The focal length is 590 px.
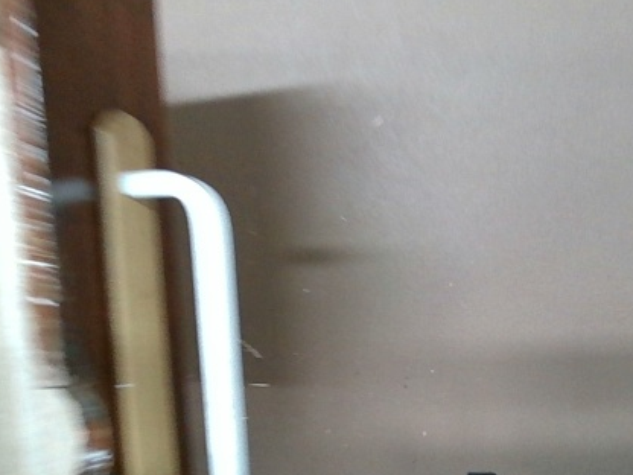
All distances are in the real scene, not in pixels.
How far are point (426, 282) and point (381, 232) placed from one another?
37 mm

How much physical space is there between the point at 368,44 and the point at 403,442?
220mm

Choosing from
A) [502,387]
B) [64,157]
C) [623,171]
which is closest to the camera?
[64,157]

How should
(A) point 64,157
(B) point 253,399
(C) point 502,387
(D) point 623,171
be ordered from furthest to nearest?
(B) point 253,399 → (C) point 502,387 → (D) point 623,171 → (A) point 64,157

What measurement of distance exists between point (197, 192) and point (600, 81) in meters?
0.215

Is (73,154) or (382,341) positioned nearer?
(73,154)

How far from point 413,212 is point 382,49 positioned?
0.088m

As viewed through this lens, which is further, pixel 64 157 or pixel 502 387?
pixel 502 387

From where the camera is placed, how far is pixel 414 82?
31.6cm

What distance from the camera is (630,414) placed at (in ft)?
0.963

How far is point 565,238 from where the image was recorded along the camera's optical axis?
299 mm

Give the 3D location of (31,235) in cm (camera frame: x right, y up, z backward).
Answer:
(-7.9, 0.0, -16.4)

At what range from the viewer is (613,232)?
0.959 feet

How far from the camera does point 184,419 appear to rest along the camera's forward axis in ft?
0.665

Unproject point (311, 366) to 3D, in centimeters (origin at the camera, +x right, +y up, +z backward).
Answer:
(-0.3, -7.5, -33.8)

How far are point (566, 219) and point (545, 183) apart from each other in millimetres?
22

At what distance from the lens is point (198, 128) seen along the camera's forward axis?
35.0 centimetres

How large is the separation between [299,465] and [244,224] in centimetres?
14.6

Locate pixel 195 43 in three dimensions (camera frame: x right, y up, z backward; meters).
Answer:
(-0.069, 0.111, -0.347)

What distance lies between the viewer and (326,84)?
0.328 m

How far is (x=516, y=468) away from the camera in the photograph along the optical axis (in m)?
0.310

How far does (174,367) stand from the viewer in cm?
20.1
